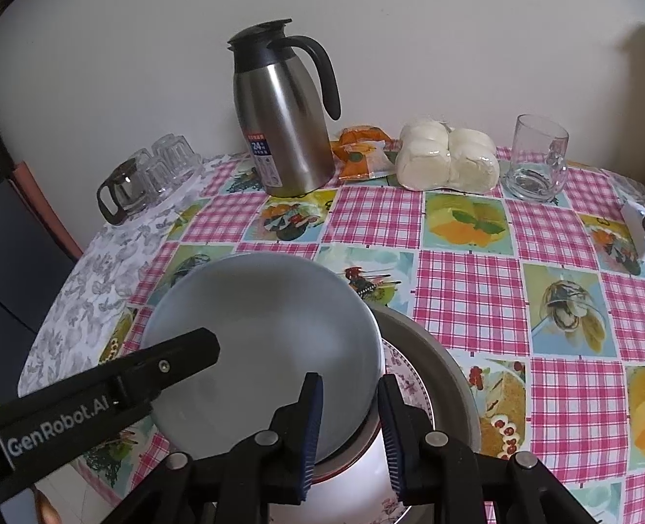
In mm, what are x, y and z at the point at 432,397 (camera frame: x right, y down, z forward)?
(76, 92, 181)

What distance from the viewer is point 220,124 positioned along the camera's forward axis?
2.076 feet

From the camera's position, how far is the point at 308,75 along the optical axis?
0.381 meters

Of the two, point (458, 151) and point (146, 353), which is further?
point (458, 151)

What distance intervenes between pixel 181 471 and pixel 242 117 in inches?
17.47

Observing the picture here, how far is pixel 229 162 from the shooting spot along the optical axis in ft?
2.077

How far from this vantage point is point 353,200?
0.433 m

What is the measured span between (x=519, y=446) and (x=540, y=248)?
0.242m

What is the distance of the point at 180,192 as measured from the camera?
595 millimetres

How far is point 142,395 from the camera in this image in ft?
0.235

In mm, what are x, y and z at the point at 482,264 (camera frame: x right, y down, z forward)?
(183, -2, 312)

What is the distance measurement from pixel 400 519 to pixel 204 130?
30.99 inches

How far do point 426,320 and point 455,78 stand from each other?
450mm

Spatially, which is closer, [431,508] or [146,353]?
[146,353]

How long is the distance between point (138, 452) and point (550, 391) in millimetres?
436

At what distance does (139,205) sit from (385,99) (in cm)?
56.5

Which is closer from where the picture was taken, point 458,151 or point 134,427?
point 134,427

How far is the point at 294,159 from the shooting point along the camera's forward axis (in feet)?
1.423

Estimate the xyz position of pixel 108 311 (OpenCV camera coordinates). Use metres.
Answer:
(-0.365, 0.069, 0.410)

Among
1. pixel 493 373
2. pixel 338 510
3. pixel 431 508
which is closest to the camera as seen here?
pixel 431 508

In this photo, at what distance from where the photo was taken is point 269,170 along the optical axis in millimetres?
451

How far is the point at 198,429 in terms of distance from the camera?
0.381ft

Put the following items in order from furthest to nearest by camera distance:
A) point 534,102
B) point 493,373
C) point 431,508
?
point 534,102 > point 493,373 > point 431,508
